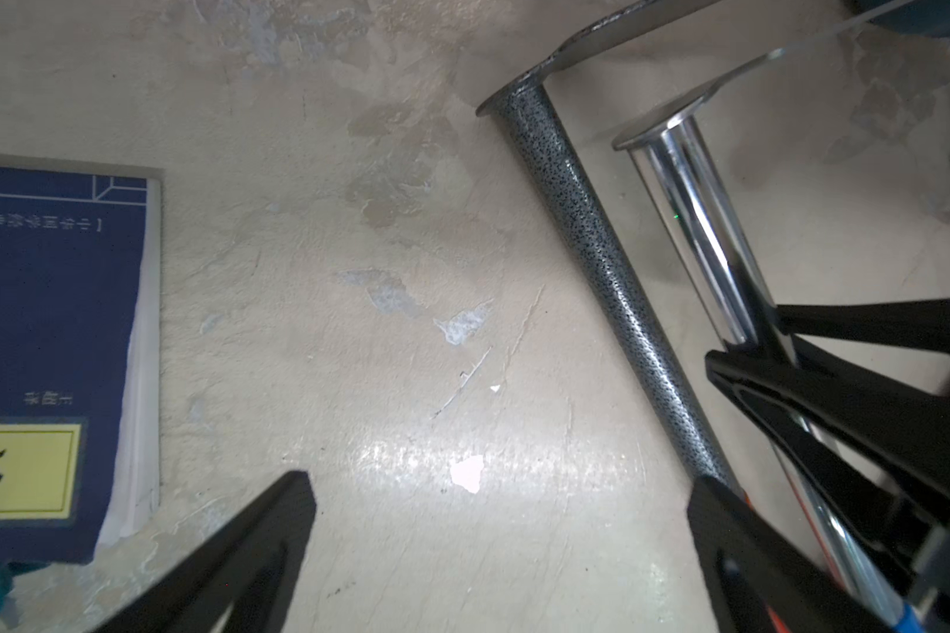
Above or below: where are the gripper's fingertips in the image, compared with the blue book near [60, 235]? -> below
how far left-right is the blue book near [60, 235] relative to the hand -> 16.3cm to the left
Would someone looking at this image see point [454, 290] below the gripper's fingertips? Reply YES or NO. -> NO
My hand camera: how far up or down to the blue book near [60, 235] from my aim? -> 3.4cm up
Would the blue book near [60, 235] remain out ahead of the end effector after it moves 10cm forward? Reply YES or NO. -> NO
